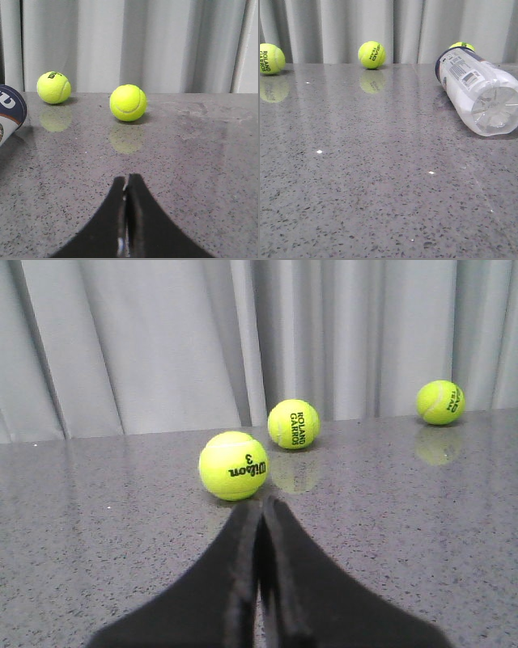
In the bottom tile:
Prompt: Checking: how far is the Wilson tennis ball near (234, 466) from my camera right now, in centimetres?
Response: 36.2 centimetres

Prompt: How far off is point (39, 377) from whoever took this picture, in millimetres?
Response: 638 millimetres

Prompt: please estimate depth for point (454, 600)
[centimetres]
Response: 24.2 centimetres

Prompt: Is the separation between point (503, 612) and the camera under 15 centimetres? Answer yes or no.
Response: no

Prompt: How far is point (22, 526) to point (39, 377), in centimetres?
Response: 33.9 centimetres

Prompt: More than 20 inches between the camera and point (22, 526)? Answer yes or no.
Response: no

